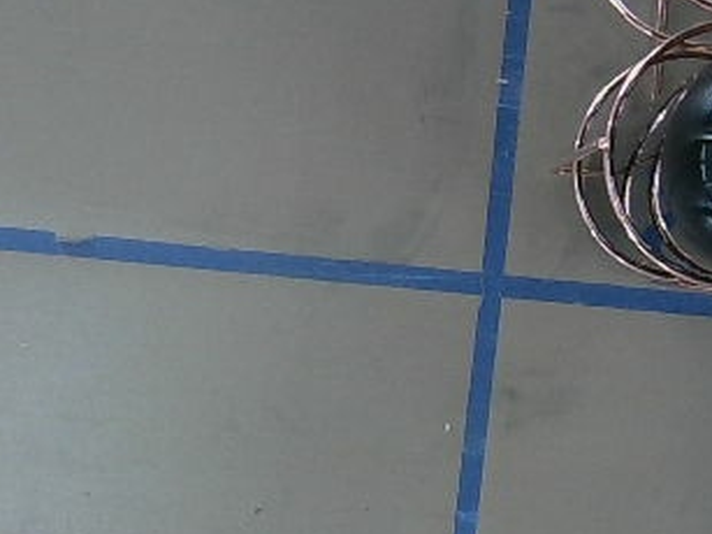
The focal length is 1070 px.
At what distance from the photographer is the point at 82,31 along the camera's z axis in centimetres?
47.0

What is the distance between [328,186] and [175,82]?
7.8cm

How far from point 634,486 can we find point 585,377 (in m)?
0.054

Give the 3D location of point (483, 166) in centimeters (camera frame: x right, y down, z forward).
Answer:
(5.5, -4.3, 46.4)

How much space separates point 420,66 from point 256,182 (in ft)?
0.283

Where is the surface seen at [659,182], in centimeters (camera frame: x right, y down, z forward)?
(9.0, -2.5, 31.6)

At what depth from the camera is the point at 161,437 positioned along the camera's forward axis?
1.556 feet

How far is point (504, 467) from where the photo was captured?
1.537 feet

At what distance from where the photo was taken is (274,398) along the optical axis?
47.2 cm

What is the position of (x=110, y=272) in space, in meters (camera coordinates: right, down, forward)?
(-0.106, 0.003, 0.473)

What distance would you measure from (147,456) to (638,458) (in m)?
0.218

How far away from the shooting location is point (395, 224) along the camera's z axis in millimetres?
467

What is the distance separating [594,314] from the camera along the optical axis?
18.29 inches

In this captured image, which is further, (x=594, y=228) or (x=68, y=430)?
(x=68, y=430)

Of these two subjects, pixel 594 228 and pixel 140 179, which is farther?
pixel 140 179

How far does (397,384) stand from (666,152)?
194mm

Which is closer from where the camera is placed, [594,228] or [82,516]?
[594,228]

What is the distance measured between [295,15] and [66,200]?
127mm

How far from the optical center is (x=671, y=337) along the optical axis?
1.520ft

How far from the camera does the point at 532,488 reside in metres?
0.468

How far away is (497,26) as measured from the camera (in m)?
0.462
